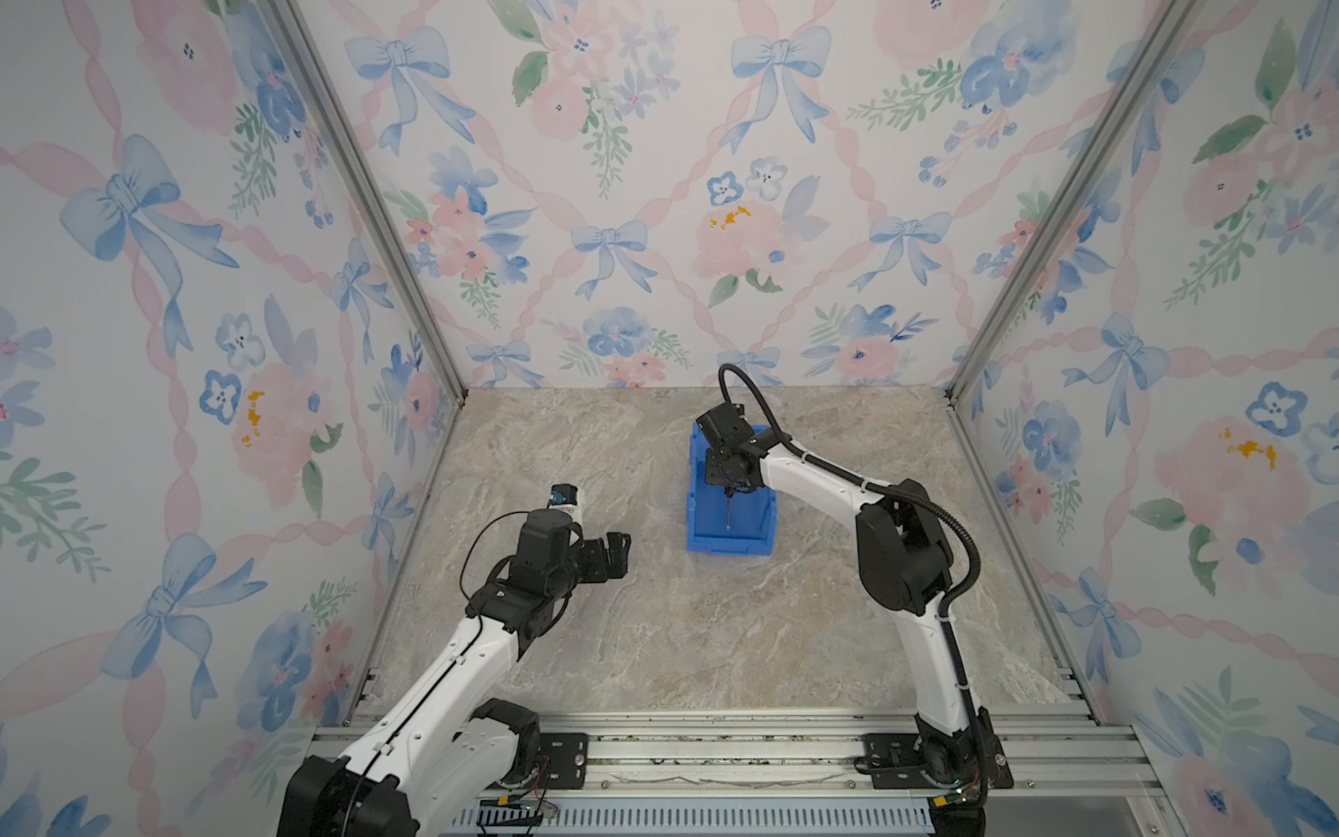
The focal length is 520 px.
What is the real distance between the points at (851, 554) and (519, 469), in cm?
68.1
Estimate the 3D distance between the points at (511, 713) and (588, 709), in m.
0.16
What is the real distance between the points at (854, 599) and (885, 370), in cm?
56.8
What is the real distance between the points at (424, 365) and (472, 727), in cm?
77.1
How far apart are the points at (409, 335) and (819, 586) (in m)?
0.94
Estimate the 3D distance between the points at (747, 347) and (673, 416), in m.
0.23
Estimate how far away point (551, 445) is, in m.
1.13
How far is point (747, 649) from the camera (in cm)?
86.0
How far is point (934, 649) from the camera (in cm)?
60.7
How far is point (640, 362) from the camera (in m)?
1.20
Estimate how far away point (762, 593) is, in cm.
91.9
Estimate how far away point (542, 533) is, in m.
0.62
